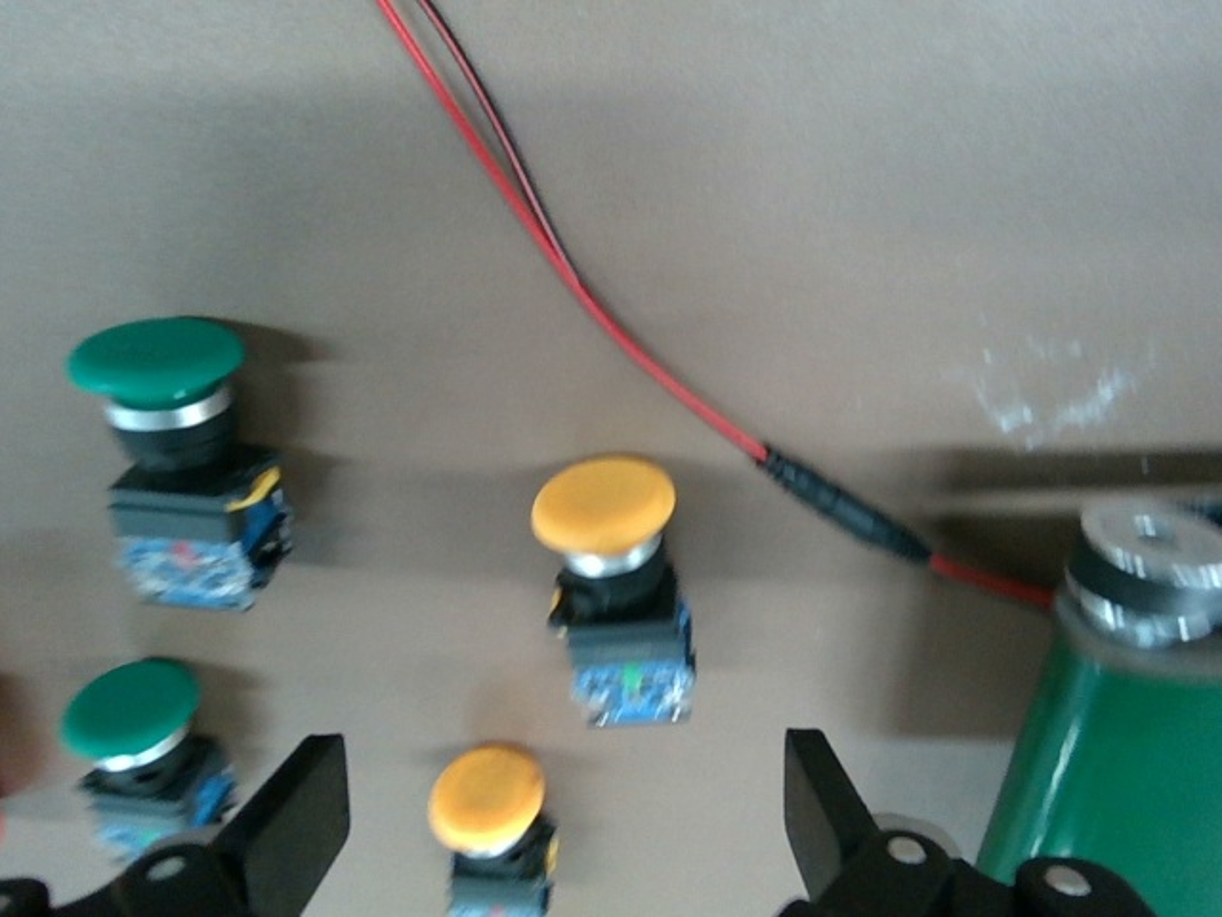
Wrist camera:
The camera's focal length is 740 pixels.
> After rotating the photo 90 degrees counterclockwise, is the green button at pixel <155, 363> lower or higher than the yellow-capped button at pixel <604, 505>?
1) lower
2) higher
1
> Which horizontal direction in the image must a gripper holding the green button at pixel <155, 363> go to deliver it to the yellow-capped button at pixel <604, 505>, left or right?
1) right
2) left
1
